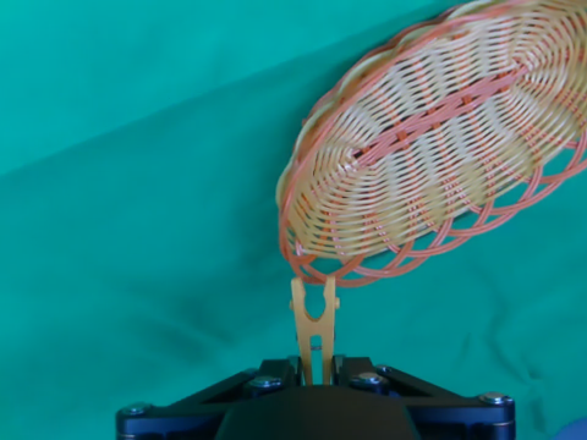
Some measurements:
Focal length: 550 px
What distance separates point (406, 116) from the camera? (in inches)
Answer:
11.1 in
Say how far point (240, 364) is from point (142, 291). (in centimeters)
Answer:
11.1 cm
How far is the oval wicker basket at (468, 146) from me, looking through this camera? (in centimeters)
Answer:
31.1 cm
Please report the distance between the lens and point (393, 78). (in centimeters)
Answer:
25.9 cm
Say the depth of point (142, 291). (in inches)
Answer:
11.9 in
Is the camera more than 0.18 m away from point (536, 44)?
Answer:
Yep
